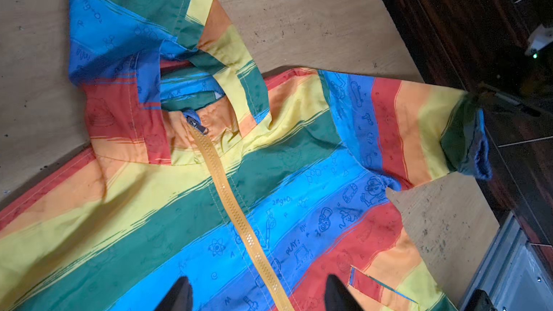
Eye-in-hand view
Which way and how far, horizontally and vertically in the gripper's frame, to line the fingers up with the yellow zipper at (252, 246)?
3 millimeters right, 140 millimeters down.

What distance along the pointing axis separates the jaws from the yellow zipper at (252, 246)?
146 millimeters.

